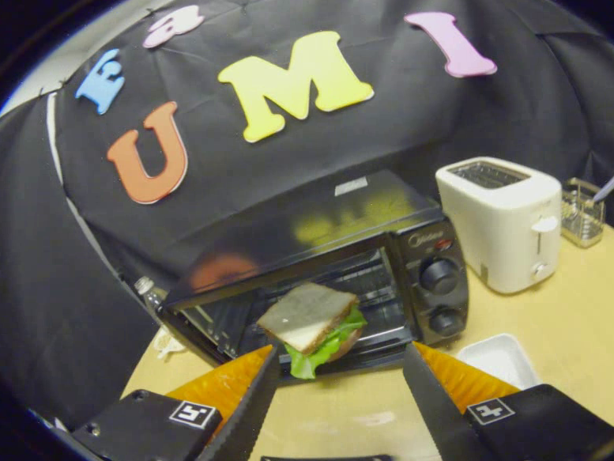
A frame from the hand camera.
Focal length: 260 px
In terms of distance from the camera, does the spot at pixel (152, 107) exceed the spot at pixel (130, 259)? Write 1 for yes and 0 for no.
0
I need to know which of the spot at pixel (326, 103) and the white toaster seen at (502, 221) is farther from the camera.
Of the pair the spot at pixel (326, 103) and the white toaster seen at (502, 221), the one farther out is the spot at pixel (326, 103).
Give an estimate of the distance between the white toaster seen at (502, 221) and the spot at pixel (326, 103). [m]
Measured in 3D, the distance from the white toaster seen at (502, 221) to the spot at pixel (326, 103) is 0.536 m.
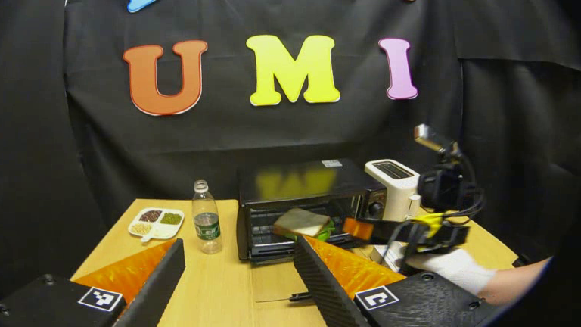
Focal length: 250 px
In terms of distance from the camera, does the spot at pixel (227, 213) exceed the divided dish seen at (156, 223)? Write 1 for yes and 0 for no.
1
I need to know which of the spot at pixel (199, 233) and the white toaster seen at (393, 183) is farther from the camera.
Of the pair the spot at pixel (199, 233) and the white toaster seen at (393, 183), the one farther out is the white toaster seen at (393, 183).
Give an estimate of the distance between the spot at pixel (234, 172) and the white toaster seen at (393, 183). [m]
Measured in 3D, the distance from the spot at pixel (234, 172) to the white toaster seen at (393, 183) is 0.537 m.
